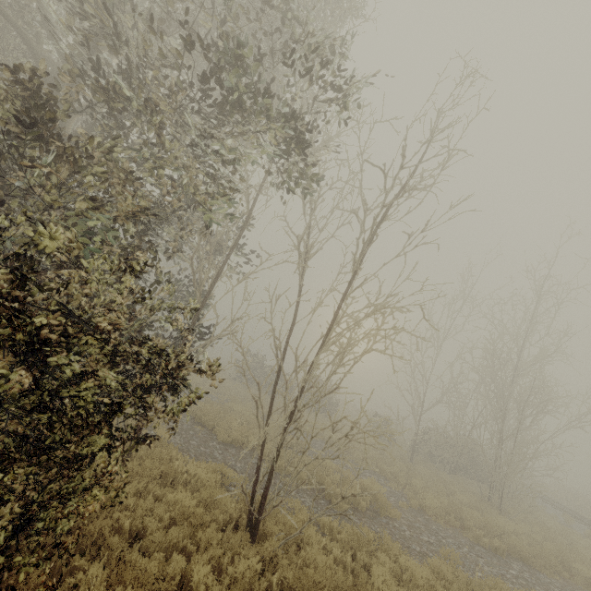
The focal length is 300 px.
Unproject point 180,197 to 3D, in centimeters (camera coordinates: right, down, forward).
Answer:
(-223, -190, 572)

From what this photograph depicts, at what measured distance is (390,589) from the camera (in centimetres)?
588

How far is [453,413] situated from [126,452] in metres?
22.4

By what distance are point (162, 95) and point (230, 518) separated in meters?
9.02

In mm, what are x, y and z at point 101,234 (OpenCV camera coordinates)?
(-2806, -886, 4266)

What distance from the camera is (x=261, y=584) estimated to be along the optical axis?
16.8 ft

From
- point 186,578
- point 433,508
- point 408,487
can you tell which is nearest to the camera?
point 186,578

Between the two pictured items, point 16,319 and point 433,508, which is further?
point 433,508

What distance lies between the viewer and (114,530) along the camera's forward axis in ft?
17.0

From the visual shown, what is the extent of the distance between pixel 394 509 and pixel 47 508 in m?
11.3

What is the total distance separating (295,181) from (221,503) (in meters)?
7.57

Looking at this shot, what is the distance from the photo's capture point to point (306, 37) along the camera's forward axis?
16.8 feet

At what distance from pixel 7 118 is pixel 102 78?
1873 mm

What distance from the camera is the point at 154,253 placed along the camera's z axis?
5691 mm

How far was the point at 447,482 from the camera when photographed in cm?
1692

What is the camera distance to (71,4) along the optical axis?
573 centimetres

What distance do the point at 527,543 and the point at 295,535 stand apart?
13.5 metres

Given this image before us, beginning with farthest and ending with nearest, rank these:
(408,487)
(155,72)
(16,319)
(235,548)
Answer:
(408,487)
(235,548)
(155,72)
(16,319)

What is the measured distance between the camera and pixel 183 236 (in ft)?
22.4

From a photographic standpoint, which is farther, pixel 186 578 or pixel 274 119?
pixel 274 119

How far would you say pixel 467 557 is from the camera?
32.1 feet

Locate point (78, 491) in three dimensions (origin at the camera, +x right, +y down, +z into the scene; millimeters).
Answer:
(-2492, 2249, 3387)

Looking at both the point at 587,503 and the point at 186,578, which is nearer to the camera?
the point at 186,578
